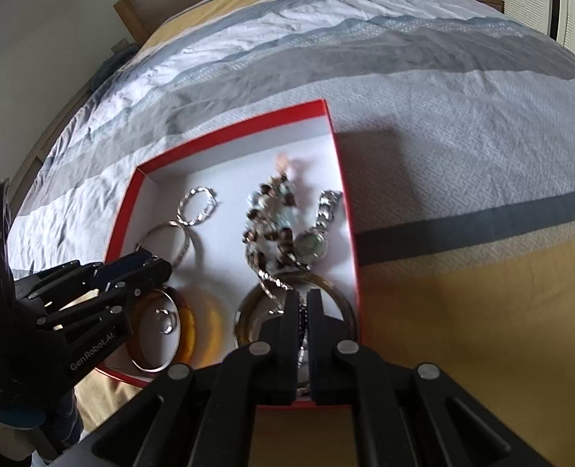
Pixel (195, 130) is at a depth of 30 centimeters.
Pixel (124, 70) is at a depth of 98 centimeters.
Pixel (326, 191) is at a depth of 18 centimeters.
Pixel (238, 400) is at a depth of 6 centimeters.
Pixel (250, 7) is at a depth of 75 centimeters.
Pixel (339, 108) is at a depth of 22 centimeters.
